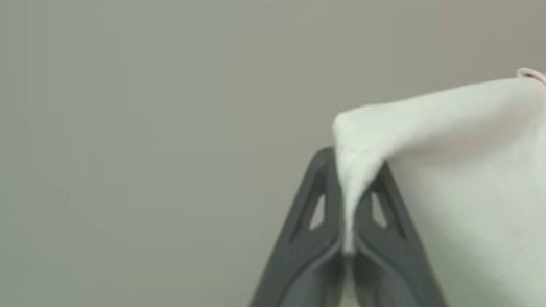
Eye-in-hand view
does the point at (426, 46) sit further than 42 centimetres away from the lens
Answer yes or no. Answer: No
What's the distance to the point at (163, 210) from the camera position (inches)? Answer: 14
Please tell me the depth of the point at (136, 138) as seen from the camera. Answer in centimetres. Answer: 32
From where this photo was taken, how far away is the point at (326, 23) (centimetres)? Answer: 29
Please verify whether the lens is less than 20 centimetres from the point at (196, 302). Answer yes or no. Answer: No
